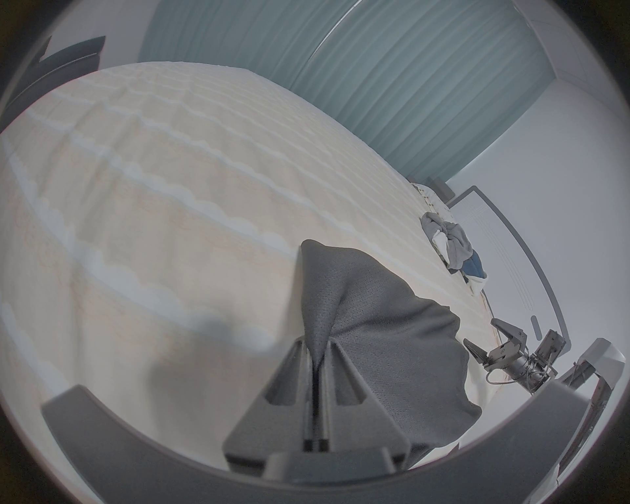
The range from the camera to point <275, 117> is 0.319 m.
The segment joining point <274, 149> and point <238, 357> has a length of 0.261 m.
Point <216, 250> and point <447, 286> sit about 0.517 m from each other.
